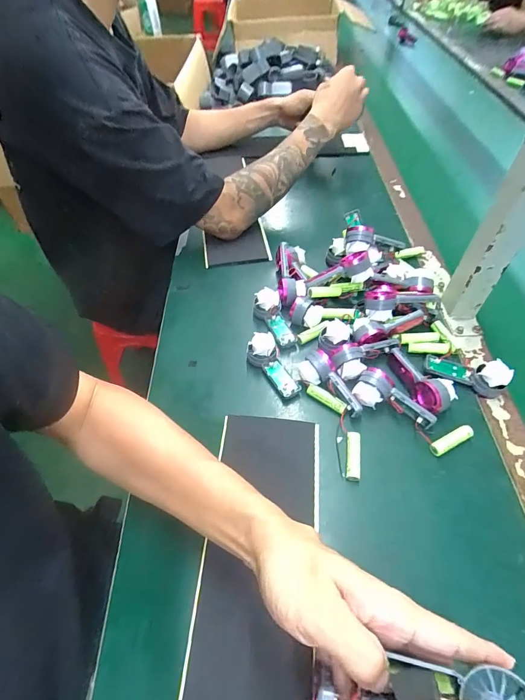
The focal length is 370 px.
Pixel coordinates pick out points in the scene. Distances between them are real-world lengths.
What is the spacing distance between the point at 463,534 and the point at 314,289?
12.88 inches

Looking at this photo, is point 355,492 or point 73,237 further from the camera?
point 73,237

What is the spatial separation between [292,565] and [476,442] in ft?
0.914

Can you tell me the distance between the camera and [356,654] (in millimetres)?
204

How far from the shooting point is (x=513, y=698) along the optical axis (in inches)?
8.36

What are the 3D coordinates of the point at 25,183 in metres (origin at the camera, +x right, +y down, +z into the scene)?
(-0.398, -0.280, 0.619)

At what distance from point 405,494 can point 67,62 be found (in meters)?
0.635

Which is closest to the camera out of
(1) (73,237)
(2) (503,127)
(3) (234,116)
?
(1) (73,237)

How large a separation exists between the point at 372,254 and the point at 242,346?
0.239m

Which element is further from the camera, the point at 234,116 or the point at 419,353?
the point at 234,116

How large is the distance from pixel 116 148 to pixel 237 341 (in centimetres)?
30.8

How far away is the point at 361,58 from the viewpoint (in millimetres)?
1395

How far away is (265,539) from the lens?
0.259 meters

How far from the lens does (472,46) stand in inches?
54.38

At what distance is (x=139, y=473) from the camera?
1.083 feet

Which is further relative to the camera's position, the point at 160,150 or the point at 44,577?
the point at 160,150

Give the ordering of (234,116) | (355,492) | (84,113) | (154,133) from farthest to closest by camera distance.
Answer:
(234,116)
(154,133)
(84,113)
(355,492)

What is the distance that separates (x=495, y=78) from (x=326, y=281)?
1.024 metres

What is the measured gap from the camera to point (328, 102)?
0.613m

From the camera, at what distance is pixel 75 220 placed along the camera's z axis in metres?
0.654

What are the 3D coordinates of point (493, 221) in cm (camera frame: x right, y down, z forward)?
(25.6, -14.3, 40.9)

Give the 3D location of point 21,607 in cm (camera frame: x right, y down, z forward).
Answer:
(-18.2, 19.5, 27.8)

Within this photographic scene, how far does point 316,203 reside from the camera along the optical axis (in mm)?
766
